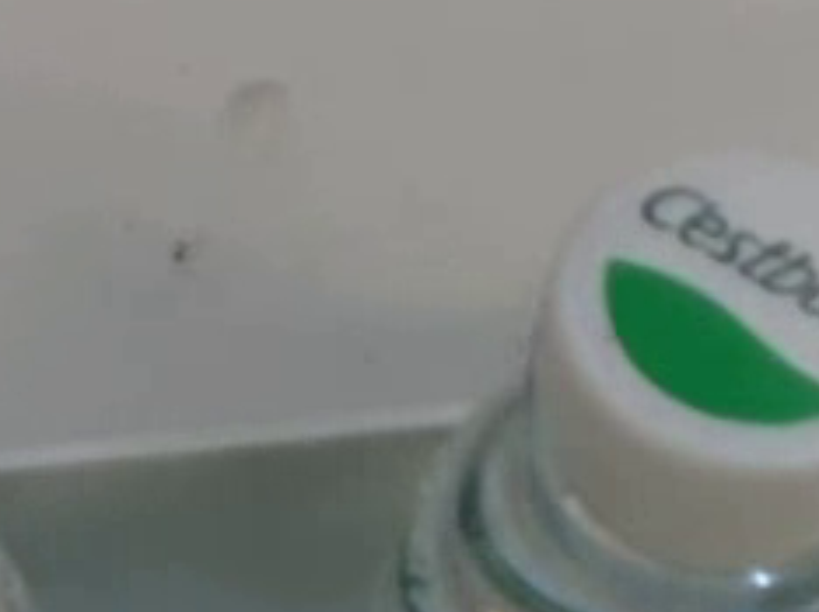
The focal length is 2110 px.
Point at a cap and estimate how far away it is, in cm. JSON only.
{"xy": [736, 333], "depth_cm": 16.6}
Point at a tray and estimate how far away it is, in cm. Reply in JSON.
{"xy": [201, 571], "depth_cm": 32.0}
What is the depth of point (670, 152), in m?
0.412
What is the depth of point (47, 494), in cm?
29.2
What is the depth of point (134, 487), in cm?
29.4
